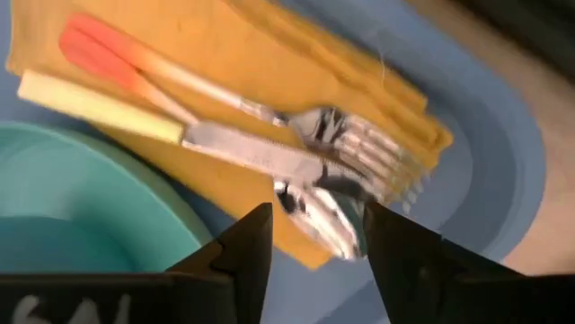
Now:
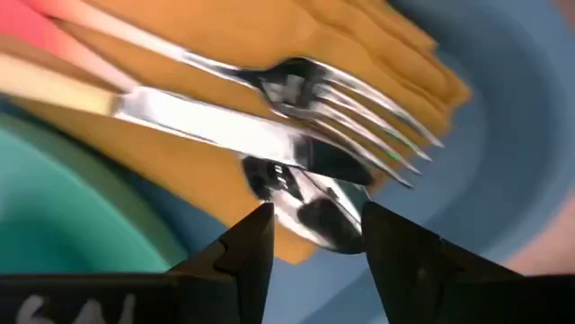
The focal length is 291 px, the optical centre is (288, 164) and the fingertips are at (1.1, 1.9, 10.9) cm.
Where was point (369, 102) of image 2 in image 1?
[380, 141]
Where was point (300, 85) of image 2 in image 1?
[328, 126]
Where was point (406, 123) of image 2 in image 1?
[407, 160]
